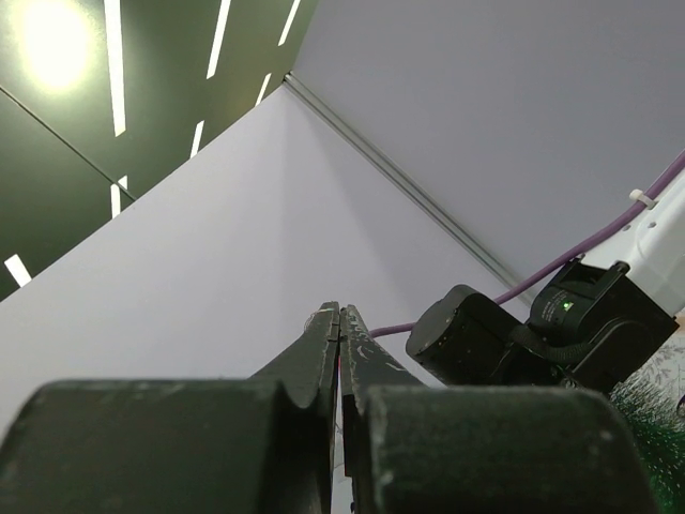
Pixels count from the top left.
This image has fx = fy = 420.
the depth at pixel 91,333?
A. 0.678 meters
B. 1.282 meters
A. 0.678 meters

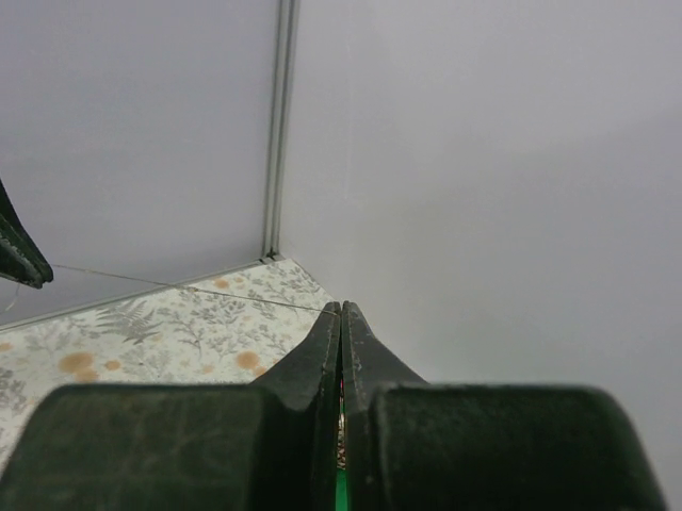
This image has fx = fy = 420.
the depth at pixel 1,383?
A. 0.602 meters
B. 0.429 meters
A. 0.602 meters

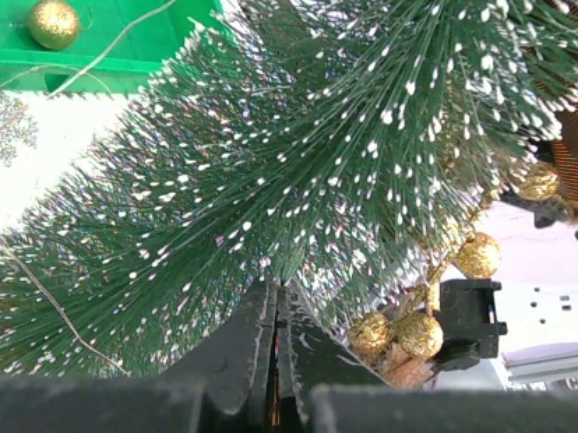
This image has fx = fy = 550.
the depth at pixel 211,369?
A. 0.158 meters
B. 0.045 meters
C. 0.024 meters
D. 0.084 meters
D. 0.084 meters

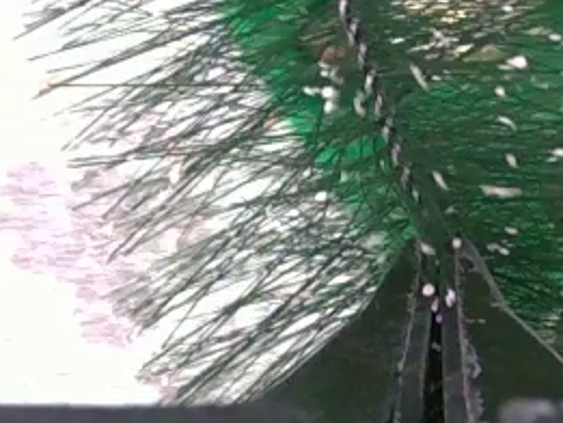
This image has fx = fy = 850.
the depth at pixel 391,234?
A. 0.035 meters
B. 0.074 meters
C. 0.153 meters
C. 0.153 meters

